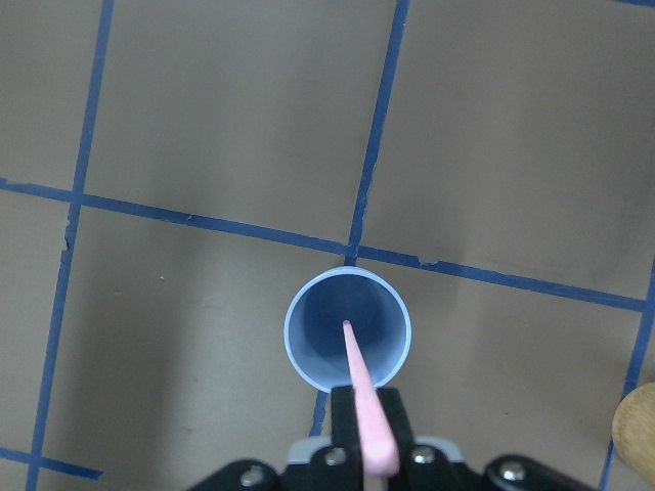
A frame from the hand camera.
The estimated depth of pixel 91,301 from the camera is 0.411 m.
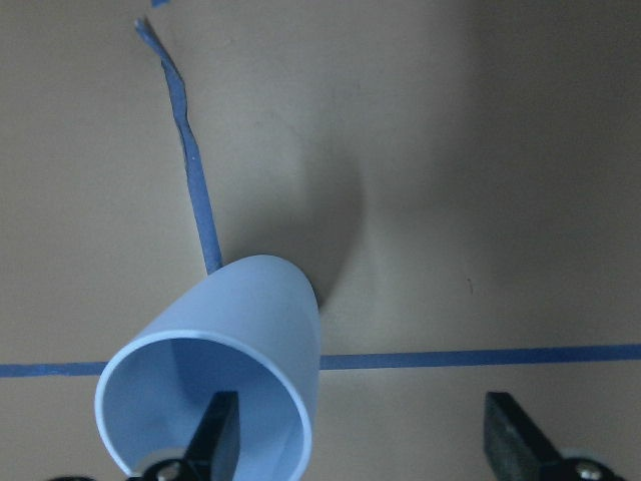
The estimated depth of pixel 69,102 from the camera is 0.236 m.
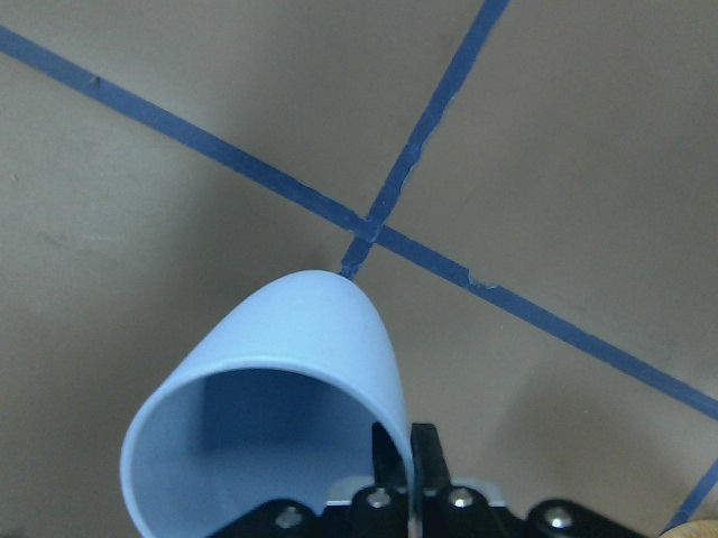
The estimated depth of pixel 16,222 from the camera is 0.239 m.
